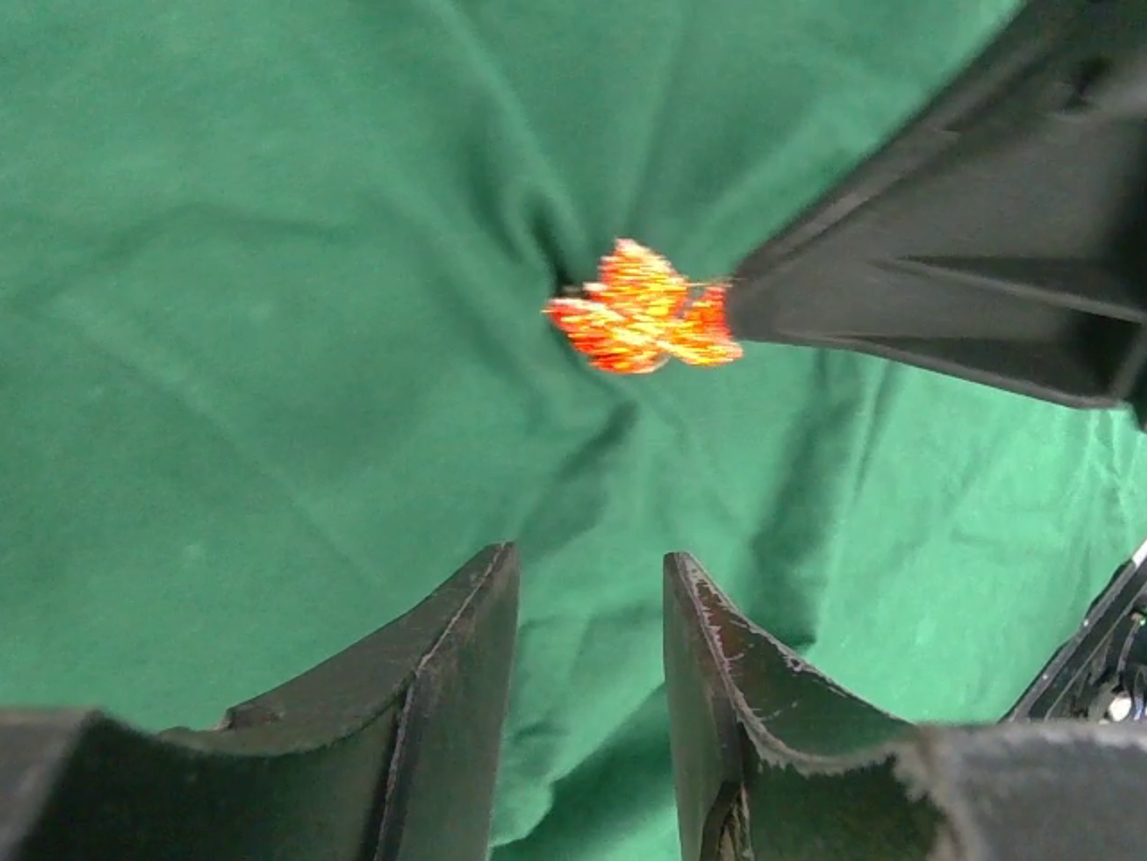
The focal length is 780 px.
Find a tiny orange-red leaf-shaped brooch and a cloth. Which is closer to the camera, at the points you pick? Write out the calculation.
Tiny orange-red leaf-shaped brooch: at (642, 318), depth ≈ 18.3 cm
Cloth: at (235, 214), depth ≈ 15.9 cm
Depths: 15.9 < 18.3
Closer to the camera: cloth
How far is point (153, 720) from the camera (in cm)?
17.3
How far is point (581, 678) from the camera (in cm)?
23.2
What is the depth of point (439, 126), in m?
0.18
